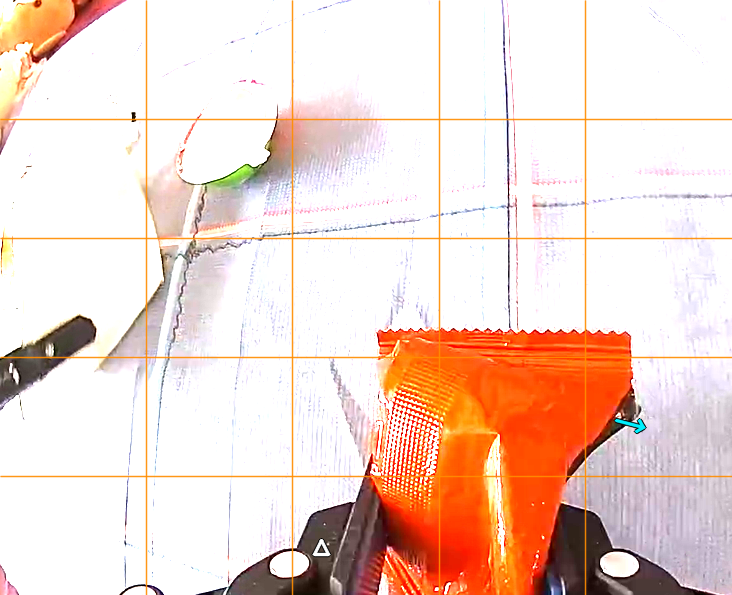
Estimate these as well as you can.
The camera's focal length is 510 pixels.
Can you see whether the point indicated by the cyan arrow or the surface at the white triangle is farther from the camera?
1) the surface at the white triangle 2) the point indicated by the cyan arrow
2
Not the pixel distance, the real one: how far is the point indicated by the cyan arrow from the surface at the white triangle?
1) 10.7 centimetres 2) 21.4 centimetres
1
